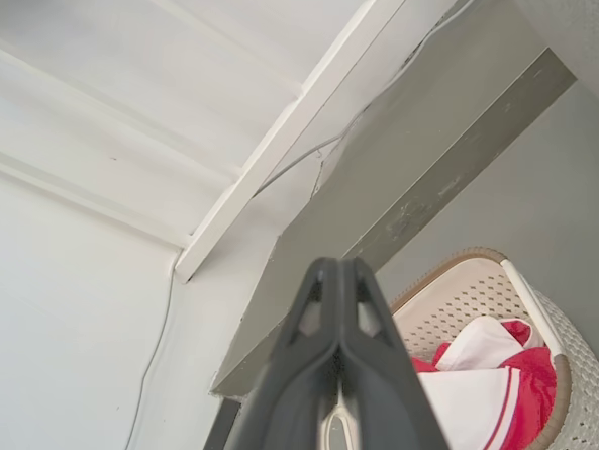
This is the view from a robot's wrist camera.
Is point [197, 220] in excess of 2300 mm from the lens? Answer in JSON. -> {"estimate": false}
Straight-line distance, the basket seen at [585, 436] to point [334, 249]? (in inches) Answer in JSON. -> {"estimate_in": 21.6}
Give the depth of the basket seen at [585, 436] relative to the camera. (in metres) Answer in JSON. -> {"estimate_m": 0.382}
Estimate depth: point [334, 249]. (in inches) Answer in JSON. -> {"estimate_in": 35.0}
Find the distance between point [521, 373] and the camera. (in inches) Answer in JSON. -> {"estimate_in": 19.1}
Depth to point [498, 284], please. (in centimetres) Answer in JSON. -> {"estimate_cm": 52.4}
